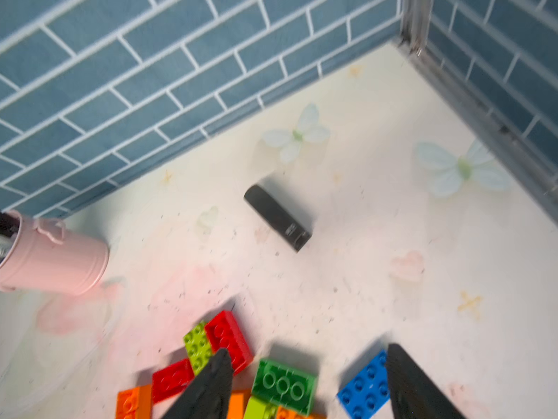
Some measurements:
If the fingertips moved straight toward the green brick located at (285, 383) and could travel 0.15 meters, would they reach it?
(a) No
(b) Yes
a

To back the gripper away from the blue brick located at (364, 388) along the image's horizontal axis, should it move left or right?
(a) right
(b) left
b

